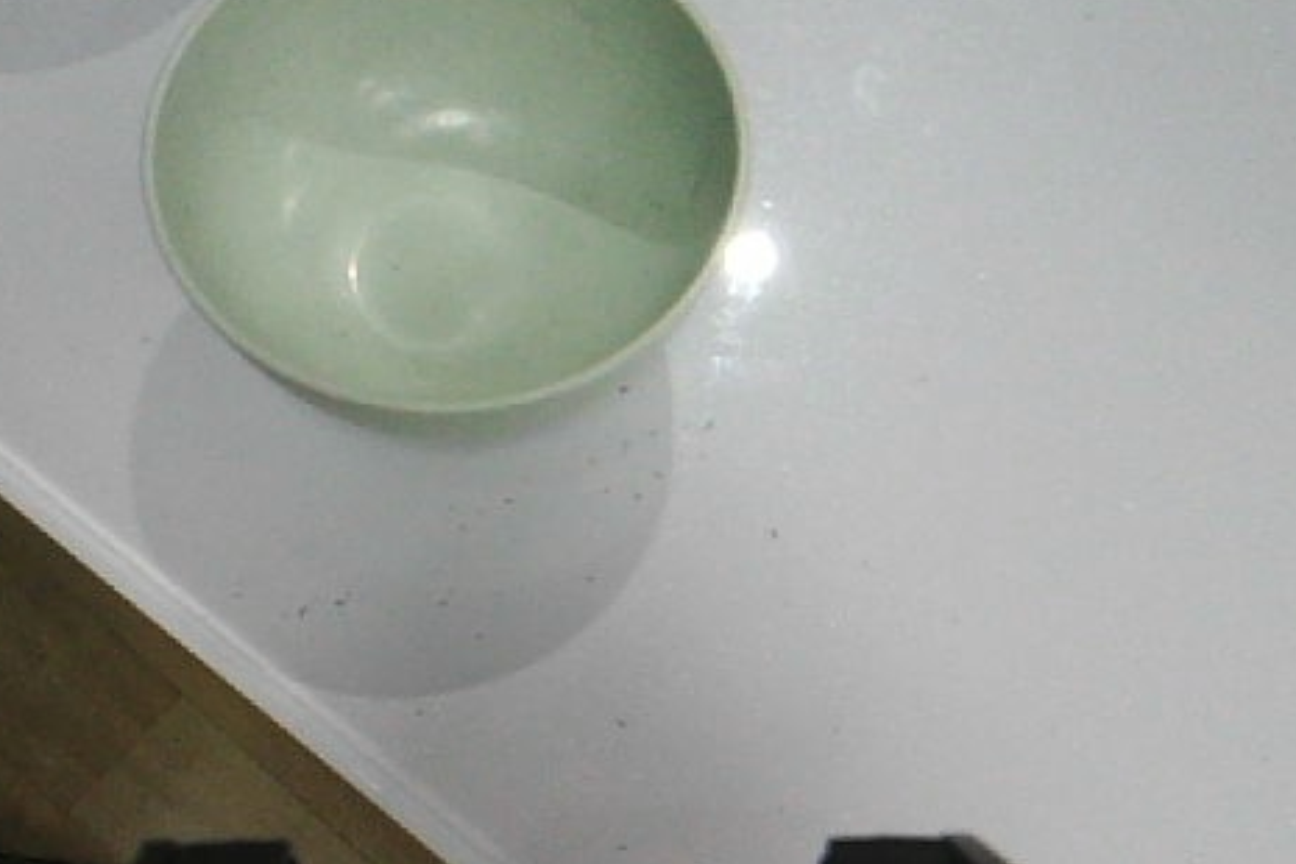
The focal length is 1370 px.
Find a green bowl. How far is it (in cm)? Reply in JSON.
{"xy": [447, 157], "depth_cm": 36.2}
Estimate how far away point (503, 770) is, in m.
0.319
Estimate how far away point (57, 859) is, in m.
1.110
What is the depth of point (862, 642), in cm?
33.0
